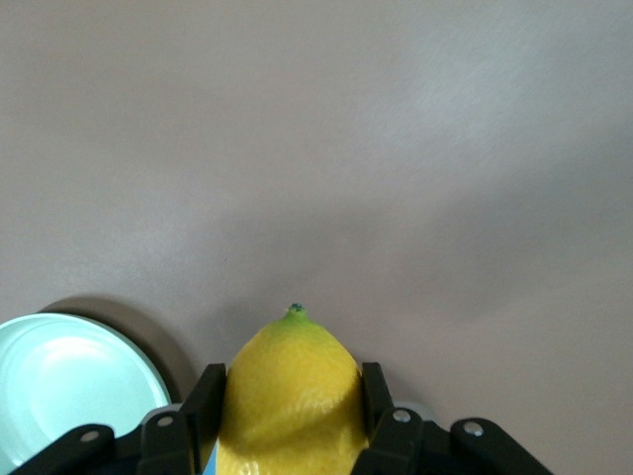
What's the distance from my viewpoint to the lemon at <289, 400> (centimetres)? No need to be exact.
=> 13
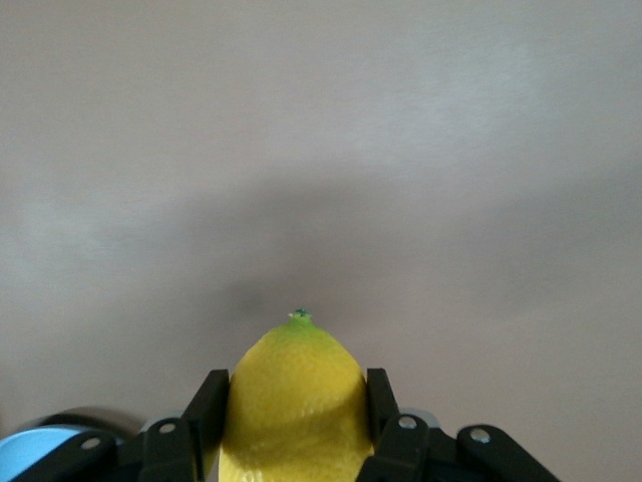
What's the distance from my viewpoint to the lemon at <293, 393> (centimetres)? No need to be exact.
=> 13
